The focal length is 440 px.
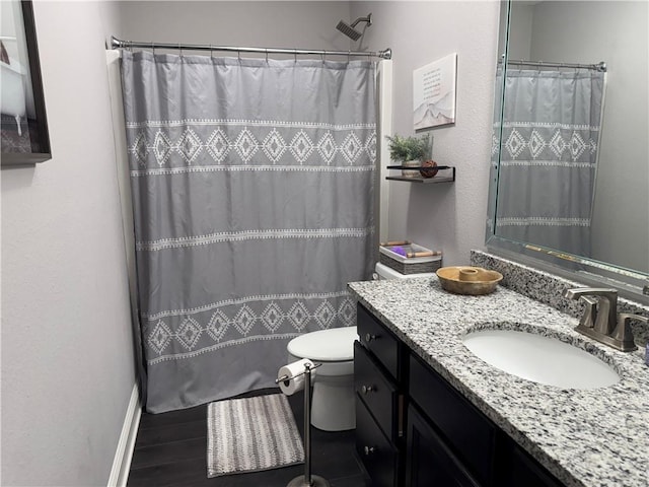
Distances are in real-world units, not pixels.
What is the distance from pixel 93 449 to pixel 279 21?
254 centimetres

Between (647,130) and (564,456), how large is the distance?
838 millimetres

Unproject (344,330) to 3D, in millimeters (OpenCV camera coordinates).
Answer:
(101, 443, 2254)

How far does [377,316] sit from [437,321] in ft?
0.65

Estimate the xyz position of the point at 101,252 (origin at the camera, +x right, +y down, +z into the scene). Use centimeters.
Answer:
(-87, 3, 172)

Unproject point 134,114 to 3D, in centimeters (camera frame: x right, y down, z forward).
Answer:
(-94, -64, 217)

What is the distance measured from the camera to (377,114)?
8.21 feet

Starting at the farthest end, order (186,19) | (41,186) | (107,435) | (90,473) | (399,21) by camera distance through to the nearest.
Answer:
(186,19)
(399,21)
(107,435)
(90,473)
(41,186)

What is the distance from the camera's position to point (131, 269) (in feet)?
7.69

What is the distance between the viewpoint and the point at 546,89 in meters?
1.42

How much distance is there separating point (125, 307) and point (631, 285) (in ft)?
6.85

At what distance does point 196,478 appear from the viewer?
6.08ft

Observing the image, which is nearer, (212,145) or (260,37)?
(212,145)

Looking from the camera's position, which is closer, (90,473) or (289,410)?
(90,473)

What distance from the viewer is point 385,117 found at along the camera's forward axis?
8.14 feet

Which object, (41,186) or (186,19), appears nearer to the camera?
(41,186)

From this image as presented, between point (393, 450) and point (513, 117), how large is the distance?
1.19 meters

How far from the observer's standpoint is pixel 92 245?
1581 mm

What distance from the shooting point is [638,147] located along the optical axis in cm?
112

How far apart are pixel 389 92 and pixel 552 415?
1996 millimetres

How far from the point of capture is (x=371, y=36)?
2.63 m

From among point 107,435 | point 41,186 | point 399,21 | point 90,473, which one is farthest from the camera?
point 399,21

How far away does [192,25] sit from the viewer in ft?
8.82
